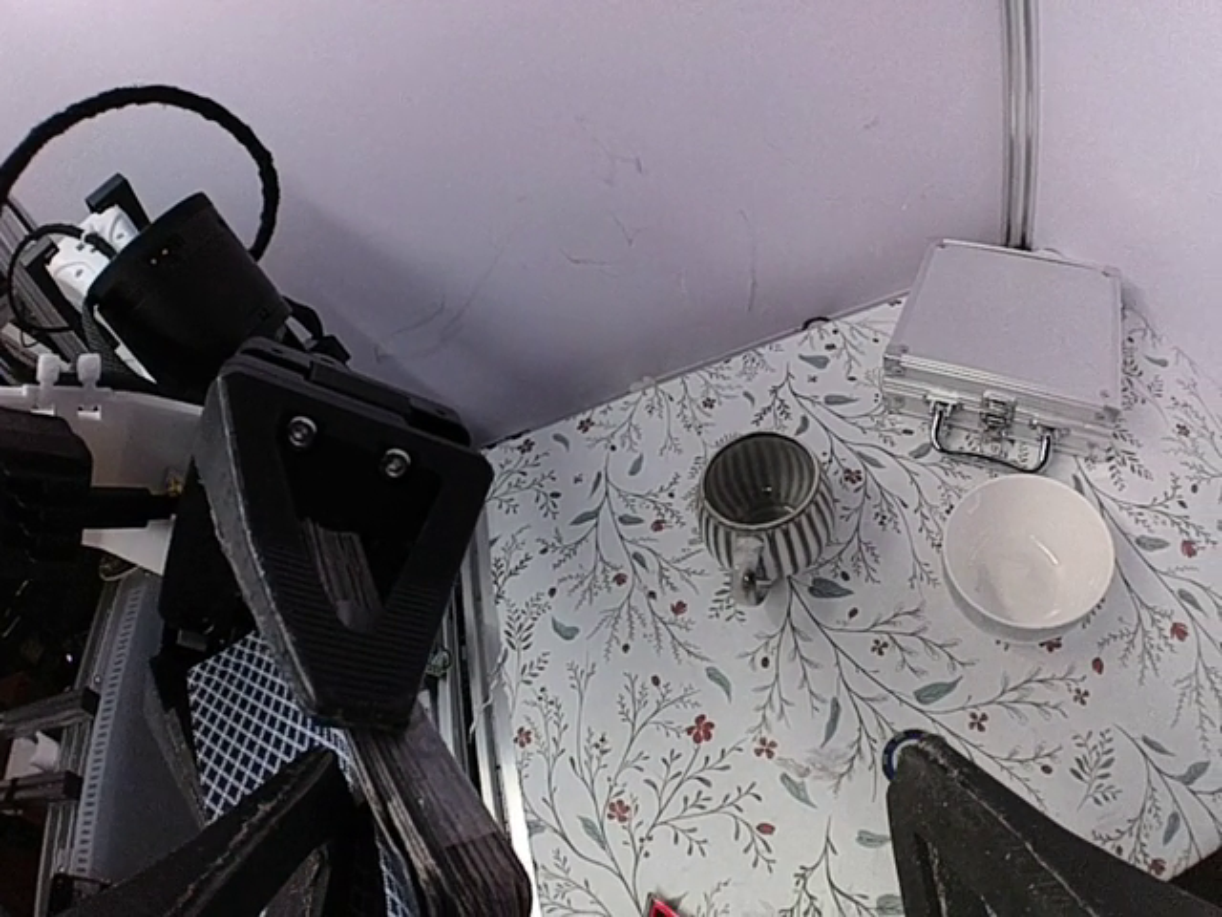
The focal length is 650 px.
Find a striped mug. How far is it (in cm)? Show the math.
Position in the image: (766, 495)
Edges: (728, 443), (799, 572)
Size in the image = sqrt((799 - 728)^2 + (572 - 443)^2) = 147 px
Actual size: about 10.6 cm
Distance from the camera = focal length * actual size / size in the image = 650 * 10.6 / 147 = 46.9 cm
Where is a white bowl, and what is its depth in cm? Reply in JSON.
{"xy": [1028, 553], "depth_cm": 38.7}
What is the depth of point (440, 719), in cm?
46.5
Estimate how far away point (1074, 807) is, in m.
0.285
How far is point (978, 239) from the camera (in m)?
0.683
